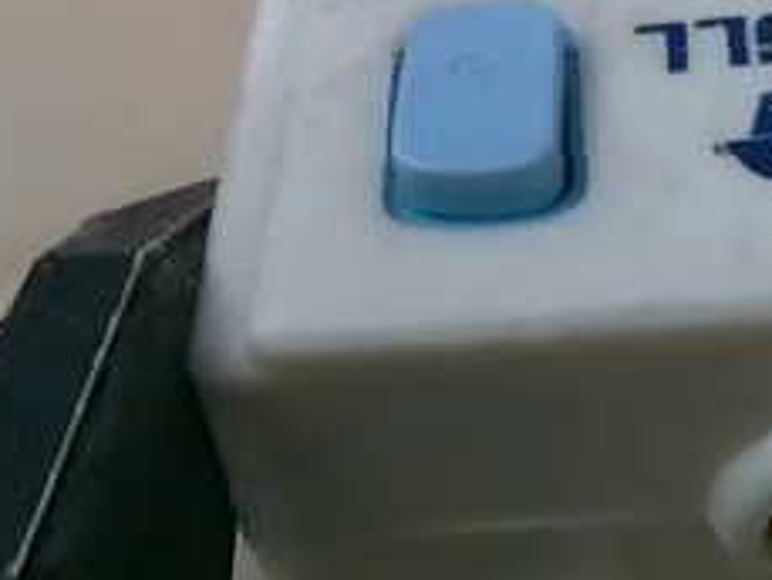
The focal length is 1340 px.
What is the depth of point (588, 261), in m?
0.08
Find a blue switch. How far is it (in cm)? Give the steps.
Location: (480, 75)
Endpoints: (392, 111), (568, 111)
Span in pixels = 568 - 392 = 176 px
Actual span ≈ 1.1 cm
Depth = focal length * actual span / span in pixels = 1340 * 1.1 / 176 = 8.4 cm
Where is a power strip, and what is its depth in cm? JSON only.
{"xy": [662, 217], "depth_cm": 8.1}
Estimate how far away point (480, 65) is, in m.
0.09
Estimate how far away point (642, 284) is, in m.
0.08
